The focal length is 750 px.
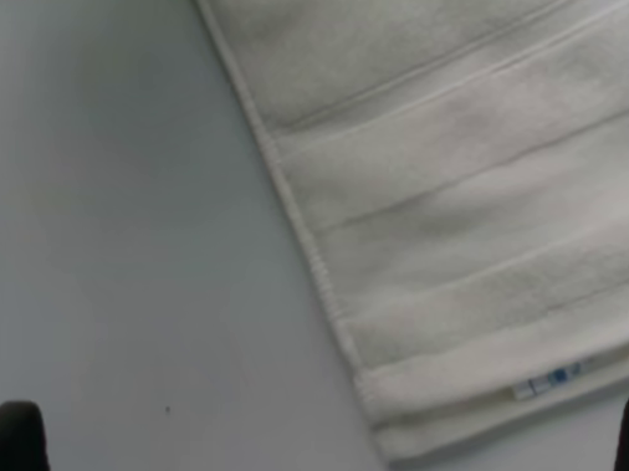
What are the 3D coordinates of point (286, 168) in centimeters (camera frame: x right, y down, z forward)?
(-1.0, -2.3, 25.6)

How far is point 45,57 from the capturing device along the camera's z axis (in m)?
0.27

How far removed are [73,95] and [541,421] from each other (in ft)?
0.64

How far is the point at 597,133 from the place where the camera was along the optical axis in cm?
23.9

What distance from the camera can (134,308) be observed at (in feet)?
0.87

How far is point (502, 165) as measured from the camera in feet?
0.80

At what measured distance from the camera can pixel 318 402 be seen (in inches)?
10.00

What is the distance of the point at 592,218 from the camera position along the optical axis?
0.24m

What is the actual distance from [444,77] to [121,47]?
4.51 inches

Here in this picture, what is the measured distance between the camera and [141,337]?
0.27 meters

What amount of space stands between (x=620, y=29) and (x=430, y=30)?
0.06m

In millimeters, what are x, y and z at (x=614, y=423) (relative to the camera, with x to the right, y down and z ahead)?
(94, 58, 237)

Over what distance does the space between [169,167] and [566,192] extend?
0.439 ft

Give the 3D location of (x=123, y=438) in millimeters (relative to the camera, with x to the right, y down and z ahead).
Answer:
(-67, 71, 265)

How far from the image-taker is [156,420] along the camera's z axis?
0.864 ft

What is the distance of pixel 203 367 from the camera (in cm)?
26.1

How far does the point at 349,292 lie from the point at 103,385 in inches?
3.72

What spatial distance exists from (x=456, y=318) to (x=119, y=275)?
118 millimetres
